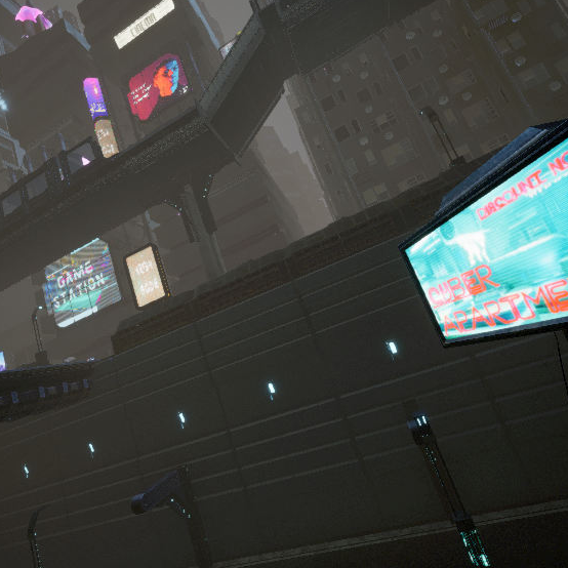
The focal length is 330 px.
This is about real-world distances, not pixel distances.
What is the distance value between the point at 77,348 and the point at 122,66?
32.1 m

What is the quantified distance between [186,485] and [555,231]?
18689 millimetres

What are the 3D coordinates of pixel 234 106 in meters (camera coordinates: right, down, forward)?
(-3.26, -11.31, 21.32)

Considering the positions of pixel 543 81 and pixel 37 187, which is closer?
pixel 543 81

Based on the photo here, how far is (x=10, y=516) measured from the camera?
1967cm

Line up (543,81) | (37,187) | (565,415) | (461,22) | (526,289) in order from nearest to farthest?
(526,289) → (565,415) → (543,81) → (461,22) → (37,187)

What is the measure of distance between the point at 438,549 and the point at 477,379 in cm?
655

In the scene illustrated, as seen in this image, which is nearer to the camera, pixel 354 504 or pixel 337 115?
pixel 354 504

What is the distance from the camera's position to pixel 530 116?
23.3 meters

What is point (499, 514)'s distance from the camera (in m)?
13.0

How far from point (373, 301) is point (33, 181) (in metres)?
27.1

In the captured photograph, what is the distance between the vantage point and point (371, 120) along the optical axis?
93.2 ft

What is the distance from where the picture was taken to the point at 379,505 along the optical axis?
14.4 meters

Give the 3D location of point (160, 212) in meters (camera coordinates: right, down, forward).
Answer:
(-12.36, -7.00, 32.21)

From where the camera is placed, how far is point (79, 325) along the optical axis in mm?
35035

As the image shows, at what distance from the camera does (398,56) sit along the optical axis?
26979mm

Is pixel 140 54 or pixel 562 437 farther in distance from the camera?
pixel 140 54

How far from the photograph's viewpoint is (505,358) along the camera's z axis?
45.2 feet

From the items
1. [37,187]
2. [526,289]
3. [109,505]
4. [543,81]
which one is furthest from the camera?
[37,187]

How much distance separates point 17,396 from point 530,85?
36481 mm

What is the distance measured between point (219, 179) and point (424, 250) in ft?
97.5

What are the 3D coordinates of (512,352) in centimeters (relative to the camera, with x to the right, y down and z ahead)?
(920, 281, 1376)

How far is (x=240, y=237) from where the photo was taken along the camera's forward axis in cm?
3040
